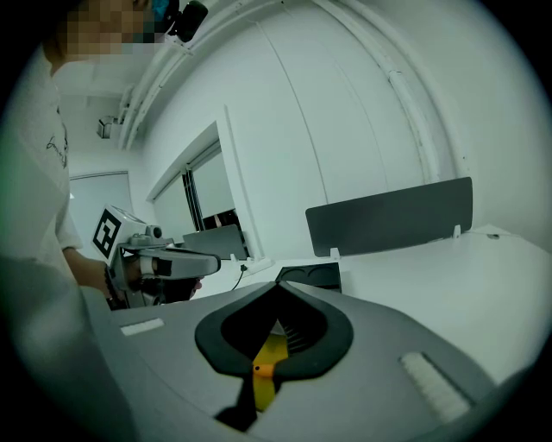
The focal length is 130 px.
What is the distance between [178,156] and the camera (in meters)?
1.04

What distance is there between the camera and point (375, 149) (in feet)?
1.58

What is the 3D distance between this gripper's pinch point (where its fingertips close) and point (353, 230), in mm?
505

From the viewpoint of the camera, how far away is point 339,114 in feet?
1.66

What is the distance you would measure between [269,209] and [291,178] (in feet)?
0.72

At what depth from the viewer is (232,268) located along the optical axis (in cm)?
74.6

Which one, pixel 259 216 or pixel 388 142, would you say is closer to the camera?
pixel 388 142

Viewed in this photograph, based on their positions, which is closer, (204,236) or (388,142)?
(388,142)

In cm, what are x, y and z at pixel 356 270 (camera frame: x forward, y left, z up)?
(42.6, -29.6, -19.6)

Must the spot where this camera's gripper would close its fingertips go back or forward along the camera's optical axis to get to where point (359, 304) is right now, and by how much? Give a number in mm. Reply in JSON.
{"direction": "back", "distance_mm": 50}

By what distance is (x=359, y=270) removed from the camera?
1.386 feet

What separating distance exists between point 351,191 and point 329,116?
1.284 feet

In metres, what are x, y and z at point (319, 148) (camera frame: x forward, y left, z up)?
(0.586, -0.209, 0.350)

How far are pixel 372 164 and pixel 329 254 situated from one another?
46.8 cm

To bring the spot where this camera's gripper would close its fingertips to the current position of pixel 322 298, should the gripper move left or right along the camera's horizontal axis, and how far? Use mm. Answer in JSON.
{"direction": "right", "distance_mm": 34}

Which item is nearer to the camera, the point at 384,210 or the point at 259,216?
the point at 384,210

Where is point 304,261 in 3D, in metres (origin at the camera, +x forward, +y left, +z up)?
(0.642, -0.140, -0.219)

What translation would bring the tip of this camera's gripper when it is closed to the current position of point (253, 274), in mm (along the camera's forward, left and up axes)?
(508, 115, -230)

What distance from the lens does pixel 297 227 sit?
715 millimetres

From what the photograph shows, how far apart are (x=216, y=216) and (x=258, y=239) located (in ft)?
1.94

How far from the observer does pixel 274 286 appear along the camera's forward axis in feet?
0.34

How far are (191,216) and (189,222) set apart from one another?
115 mm

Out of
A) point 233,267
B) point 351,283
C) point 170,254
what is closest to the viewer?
point 170,254

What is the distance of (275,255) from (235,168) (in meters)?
0.61

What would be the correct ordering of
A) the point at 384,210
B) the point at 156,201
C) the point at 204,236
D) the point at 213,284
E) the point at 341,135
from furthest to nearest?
the point at 156,201 > the point at 204,236 > the point at 213,284 > the point at 341,135 > the point at 384,210

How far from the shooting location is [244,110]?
2.278ft

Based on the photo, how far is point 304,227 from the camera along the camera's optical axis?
0.70 metres
